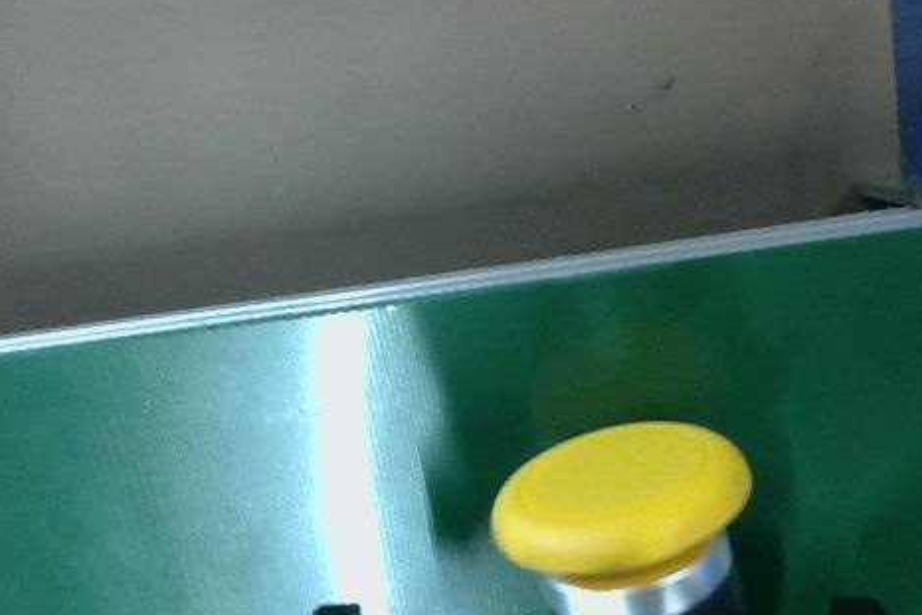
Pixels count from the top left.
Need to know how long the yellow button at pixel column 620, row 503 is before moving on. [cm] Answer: About 4.0 cm.
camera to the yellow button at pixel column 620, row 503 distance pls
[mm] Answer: I'd estimate 135 mm.
